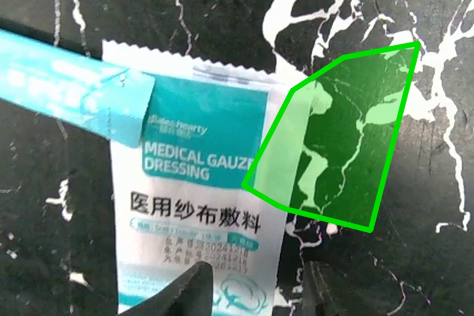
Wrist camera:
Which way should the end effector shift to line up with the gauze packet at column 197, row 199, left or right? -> Left
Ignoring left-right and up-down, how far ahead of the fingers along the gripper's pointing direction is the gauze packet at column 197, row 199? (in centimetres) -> 1.4 cm
